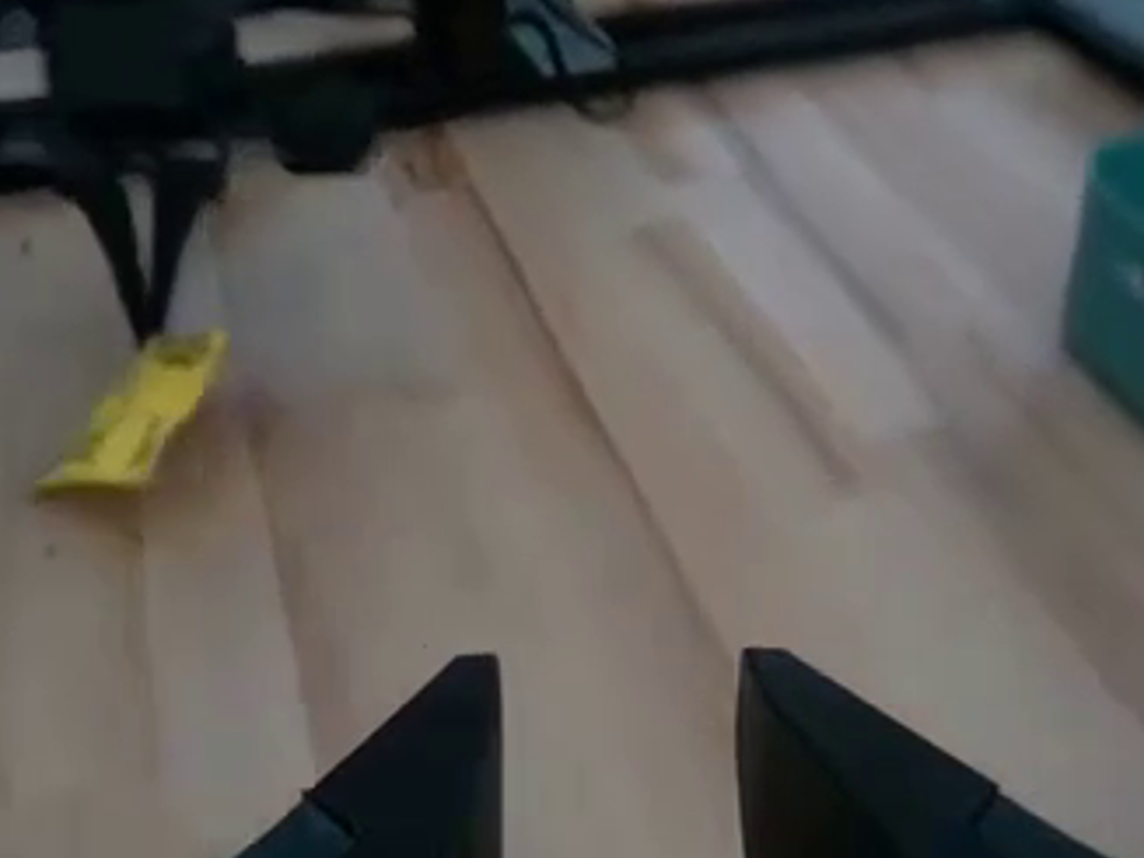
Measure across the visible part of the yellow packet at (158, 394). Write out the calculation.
Physical size: about 7.9 cm
Endpoints: (90, 489), (203, 333)
Size in pixels = sqrt((203 - 90)^2 + (489 - 333)^2) = 193 px
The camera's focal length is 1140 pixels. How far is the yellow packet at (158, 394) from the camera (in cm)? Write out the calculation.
Distance = focal length * physical size / size in pixels = 1140 * 7.9 / 193 = 46.7 cm
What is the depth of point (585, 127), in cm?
63.7
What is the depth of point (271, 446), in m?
0.456
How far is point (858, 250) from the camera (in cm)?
54.5
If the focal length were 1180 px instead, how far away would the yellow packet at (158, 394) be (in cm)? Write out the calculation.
Distance = focal length * physical size / size in pixels = 1180 * 7.9 / 193 = 48.3 cm
